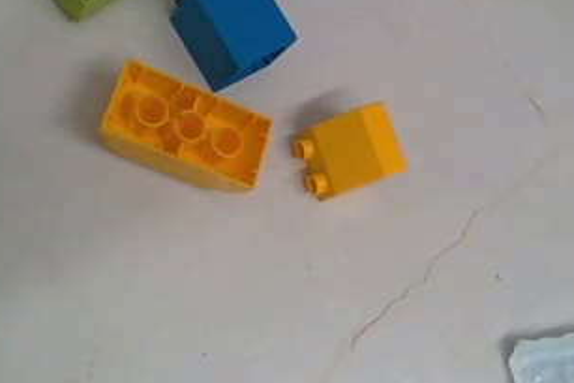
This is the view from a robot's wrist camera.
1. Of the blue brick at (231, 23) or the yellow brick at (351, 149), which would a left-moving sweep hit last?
the blue brick
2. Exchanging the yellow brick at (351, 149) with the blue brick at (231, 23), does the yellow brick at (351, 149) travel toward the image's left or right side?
left
